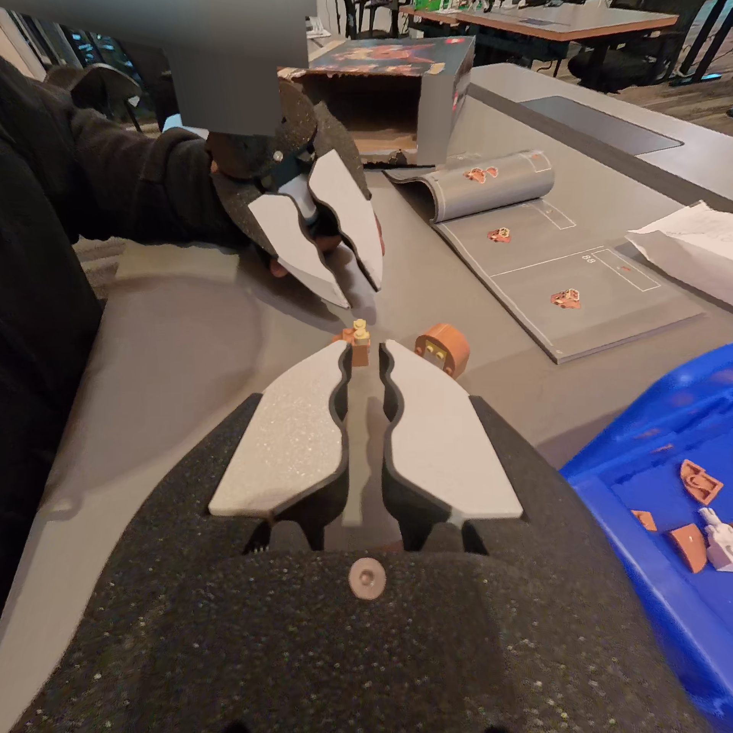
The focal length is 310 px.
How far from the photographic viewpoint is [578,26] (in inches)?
66.76

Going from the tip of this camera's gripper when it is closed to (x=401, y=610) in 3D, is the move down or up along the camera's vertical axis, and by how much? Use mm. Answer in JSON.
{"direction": "down", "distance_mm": 46}

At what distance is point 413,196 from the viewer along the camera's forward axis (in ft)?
1.185

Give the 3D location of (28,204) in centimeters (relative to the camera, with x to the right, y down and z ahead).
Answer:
(-23.2, -11.1, 21.1)

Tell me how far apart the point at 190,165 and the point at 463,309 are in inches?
10.73

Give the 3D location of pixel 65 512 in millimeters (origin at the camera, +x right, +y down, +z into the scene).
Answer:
(-165, 80, 169)

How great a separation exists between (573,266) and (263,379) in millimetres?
271

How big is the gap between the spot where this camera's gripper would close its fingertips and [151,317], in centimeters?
21.9

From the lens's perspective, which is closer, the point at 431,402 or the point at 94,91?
the point at 431,402

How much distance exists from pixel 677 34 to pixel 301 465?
326.6 centimetres

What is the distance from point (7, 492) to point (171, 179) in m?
0.266

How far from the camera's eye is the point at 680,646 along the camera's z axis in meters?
0.090

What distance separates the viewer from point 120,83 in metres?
0.425

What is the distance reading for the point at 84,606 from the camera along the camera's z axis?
144 millimetres

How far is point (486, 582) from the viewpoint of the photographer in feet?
0.162

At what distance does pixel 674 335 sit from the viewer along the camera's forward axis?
0.215 metres

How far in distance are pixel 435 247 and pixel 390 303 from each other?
0.089m

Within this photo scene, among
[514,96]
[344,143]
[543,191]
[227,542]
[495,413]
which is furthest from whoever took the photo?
[514,96]

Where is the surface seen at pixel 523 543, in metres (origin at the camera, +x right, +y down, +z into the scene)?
(0.030, 0.034, 0.058)

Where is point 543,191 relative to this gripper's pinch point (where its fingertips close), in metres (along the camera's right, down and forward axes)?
(0.182, -0.170, 0.172)

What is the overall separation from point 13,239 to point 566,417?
14.18 inches

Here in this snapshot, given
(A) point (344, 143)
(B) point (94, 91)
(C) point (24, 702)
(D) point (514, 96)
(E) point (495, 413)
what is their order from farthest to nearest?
(D) point (514, 96)
(B) point (94, 91)
(A) point (344, 143)
(C) point (24, 702)
(E) point (495, 413)

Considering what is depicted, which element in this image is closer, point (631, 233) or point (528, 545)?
point (528, 545)

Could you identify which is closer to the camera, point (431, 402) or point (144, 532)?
point (144, 532)

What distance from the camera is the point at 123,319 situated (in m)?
0.261

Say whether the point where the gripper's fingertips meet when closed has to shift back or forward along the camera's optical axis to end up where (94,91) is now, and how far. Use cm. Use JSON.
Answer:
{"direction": "forward", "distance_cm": 26.7}

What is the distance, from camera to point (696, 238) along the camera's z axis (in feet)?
0.769
